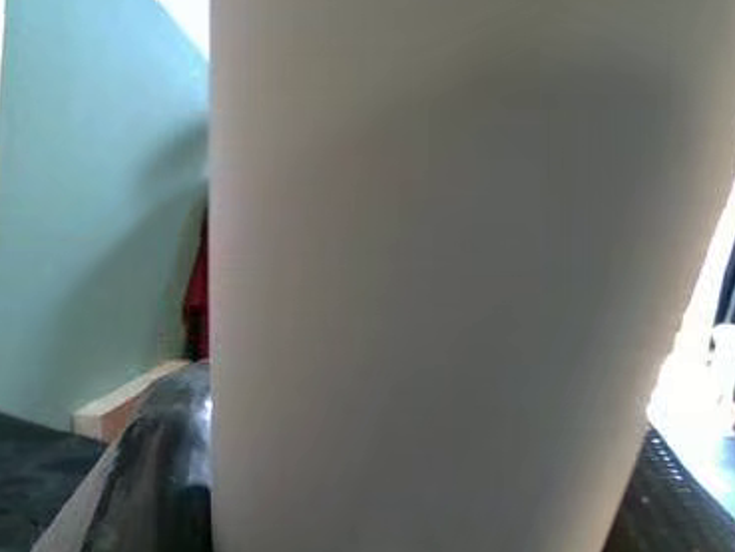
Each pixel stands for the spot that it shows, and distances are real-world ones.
Query: distance pixel 228,551 and pixel 188,533
Result: About 0.004 m.
Query: How far do you reckon pixel 616,511 is from pixel 232,521?
Result: About 0.031 m.
Query: Give an estimate of the distance between pixel 636,84 and pixel 469,449.
Result: About 0.027 m.
Query: Estimate the distance between the camera and pixel 469,449.
Result: About 0.055 m.
